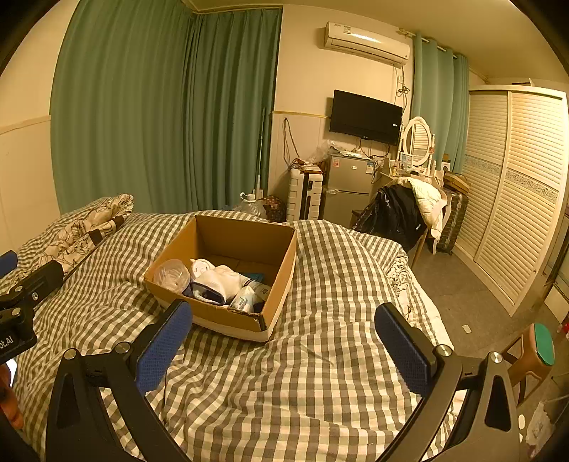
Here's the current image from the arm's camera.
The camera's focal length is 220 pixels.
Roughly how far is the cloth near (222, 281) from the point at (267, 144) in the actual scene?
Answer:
199.8 cm
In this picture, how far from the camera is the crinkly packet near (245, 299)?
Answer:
33.1 cm
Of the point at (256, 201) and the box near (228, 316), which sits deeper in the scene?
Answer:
the point at (256, 201)
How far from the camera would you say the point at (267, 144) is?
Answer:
204.1 cm
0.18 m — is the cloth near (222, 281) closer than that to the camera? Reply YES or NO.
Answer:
NO
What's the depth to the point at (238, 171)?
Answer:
219.2 cm
